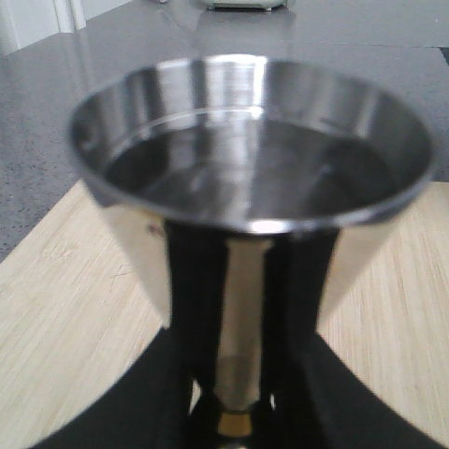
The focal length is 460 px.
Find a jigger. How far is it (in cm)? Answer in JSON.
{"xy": [245, 177], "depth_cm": 9.8}
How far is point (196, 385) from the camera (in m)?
0.09
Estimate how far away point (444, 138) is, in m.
0.43
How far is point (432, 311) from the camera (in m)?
0.23
